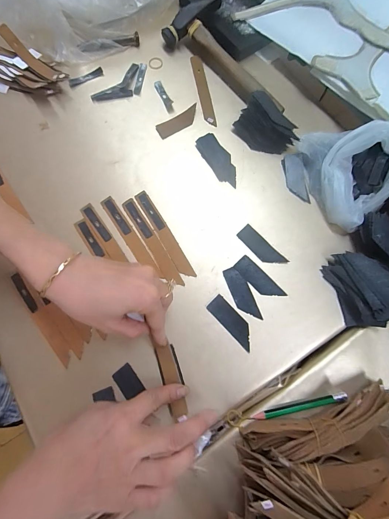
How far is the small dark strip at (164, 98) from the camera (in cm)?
39.5
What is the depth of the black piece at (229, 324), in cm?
30.5
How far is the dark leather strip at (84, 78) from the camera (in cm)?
40.5
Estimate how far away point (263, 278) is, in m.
0.32
